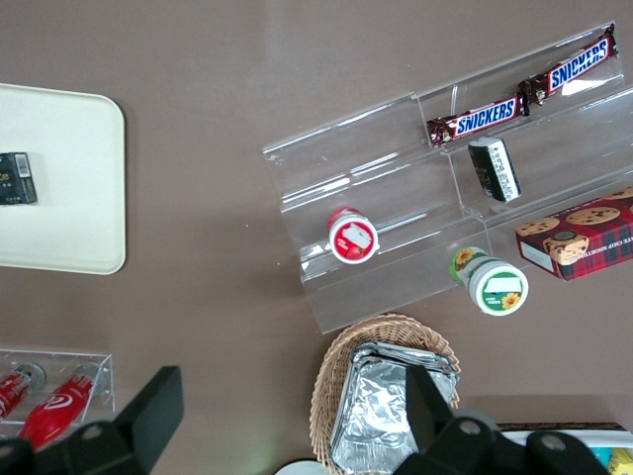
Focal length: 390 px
The distance between the camera and the point at (539, 126) comes out to 22.0 inches.
Of the two, the point at (528, 312) and the point at (192, 74), the farther is the point at (528, 312).
The range from the camera to the point at (321, 247) is 23.2 inches.
The point at (129, 150) has a depth from the camera of 22.1 inches.
The distance of the point at (344, 181) from the point at (528, 312) is about 14.4 inches.
The direct distance between the point at (192, 74) and the point at (129, 150) works out to 5.6 inches.
